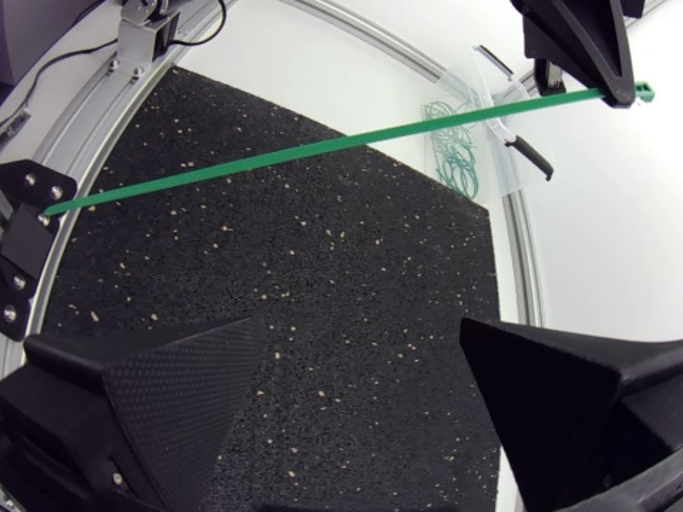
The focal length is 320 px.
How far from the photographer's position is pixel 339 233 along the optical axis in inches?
15.21

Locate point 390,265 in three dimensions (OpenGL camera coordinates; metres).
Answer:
(0.062, -0.012, -0.408)

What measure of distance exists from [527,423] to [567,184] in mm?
671

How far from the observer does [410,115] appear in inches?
22.67

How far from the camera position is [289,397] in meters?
0.292

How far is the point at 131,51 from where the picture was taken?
0.268 metres

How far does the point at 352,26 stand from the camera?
58.4 cm

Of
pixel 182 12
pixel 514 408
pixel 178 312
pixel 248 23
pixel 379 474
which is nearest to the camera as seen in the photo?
pixel 514 408

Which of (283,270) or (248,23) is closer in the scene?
(283,270)

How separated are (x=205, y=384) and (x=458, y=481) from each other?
1.400 feet

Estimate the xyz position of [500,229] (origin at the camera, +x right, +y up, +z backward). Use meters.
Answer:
(0.318, 0.051, -0.593)

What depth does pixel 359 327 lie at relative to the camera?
35.6cm

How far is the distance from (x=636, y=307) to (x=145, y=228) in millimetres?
681

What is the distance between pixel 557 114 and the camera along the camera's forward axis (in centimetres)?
59.1

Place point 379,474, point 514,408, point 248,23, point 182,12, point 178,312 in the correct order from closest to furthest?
point 514,408 < point 178,312 < point 379,474 < point 182,12 < point 248,23

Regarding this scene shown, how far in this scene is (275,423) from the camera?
276mm

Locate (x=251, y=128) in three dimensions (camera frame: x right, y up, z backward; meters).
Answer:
(-0.116, 0.158, -0.374)

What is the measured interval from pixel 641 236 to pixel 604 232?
0.080 m

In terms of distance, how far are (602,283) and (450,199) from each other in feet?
1.054

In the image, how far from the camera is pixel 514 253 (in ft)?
1.910

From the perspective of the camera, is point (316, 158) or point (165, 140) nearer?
point (165, 140)

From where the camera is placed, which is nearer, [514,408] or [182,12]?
[514,408]

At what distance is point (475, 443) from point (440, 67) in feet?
2.578
